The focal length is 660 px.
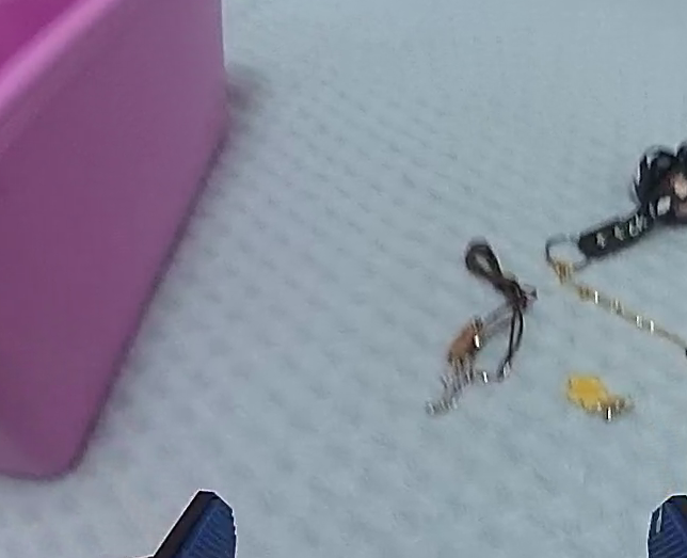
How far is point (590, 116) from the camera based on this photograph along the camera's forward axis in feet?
1.531

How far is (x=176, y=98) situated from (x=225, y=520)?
0.293 metres

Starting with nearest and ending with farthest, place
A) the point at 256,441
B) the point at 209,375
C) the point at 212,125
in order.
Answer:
the point at 256,441 < the point at 209,375 < the point at 212,125

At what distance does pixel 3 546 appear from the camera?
0.885 feet

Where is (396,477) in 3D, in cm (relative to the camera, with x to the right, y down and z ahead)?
(2.2, 8.9, 28.2)

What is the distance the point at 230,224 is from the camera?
40.9 centimetres

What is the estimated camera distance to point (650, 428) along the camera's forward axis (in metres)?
0.285

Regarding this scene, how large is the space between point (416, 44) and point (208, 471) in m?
0.417

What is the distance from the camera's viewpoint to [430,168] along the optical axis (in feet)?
1.413

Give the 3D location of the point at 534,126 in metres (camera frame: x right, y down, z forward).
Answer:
(0.138, -0.115, 0.459)

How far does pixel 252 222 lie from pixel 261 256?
0.106 ft

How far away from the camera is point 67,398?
28.3cm

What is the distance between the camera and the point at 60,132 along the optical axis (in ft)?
0.769

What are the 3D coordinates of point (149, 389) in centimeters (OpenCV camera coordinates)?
(-10.2, 5.6, 32.7)

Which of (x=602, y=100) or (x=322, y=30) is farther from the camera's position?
(x=322, y=30)

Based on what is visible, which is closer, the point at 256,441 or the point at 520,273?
the point at 256,441

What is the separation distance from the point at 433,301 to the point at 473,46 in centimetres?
30.3

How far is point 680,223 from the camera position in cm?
38.1

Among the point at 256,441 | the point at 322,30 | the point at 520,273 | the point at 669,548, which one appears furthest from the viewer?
the point at 322,30

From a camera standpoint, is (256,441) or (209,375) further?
(209,375)

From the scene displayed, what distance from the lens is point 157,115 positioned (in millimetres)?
331

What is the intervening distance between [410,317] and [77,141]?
0.190 metres

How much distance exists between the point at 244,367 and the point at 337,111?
0.235 metres
